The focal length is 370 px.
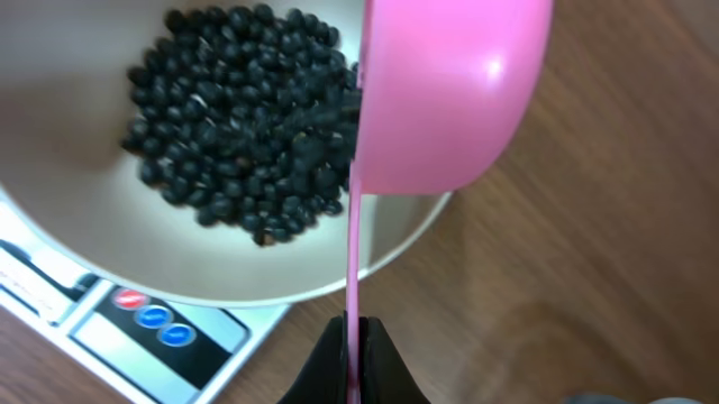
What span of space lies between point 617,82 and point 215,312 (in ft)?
1.10

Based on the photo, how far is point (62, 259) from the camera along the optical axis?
6.77 inches

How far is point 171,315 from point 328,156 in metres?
0.11

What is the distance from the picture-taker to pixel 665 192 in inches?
11.44

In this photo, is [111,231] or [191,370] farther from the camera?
[191,370]

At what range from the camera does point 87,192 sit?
12.8 centimetres

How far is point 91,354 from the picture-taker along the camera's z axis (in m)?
0.17

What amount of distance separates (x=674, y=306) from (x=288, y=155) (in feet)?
1.05

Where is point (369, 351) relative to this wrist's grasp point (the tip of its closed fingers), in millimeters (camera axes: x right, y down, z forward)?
(3, -5, -22)

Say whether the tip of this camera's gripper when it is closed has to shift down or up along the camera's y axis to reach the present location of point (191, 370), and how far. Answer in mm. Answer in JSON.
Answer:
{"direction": "down", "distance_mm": 50}

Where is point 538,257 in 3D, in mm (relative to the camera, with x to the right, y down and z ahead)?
(130, 40, 257)

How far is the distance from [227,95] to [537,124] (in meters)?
0.22

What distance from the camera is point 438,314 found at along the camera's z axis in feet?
0.77

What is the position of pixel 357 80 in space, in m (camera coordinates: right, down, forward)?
(0.001, -0.063, 0.188)

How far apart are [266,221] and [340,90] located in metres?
0.07

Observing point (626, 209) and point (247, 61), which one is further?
point (626, 209)

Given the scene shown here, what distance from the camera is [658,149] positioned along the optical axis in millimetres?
293

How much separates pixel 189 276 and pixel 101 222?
3.6cm

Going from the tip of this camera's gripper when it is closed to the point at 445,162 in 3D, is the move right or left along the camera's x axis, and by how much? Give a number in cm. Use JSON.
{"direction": "right", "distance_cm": 2.0}

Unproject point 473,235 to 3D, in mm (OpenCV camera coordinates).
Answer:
(80, 23, 246)

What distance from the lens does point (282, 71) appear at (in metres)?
0.18

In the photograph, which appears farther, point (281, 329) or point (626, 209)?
point (626, 209)

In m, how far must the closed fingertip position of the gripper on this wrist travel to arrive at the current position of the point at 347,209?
0.09

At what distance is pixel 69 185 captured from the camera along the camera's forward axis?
0.401 feet

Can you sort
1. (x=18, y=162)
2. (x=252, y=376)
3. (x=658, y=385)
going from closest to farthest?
(x=18, y=162) < (x=252, y=376) < (x=658, y=385)

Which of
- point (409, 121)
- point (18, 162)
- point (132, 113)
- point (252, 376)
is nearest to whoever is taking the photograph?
point (409, 121)

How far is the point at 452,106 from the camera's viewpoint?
2.82 inches
